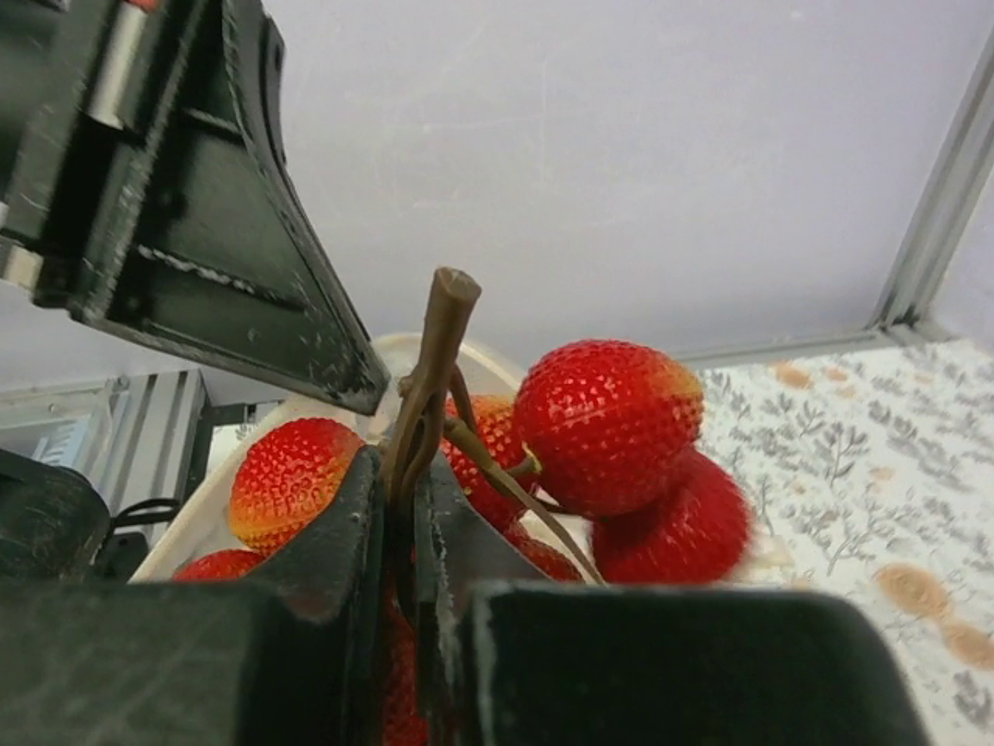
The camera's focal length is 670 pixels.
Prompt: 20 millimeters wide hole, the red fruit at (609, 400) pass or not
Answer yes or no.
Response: no

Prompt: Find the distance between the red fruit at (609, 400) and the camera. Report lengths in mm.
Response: roughly 128 millimeters

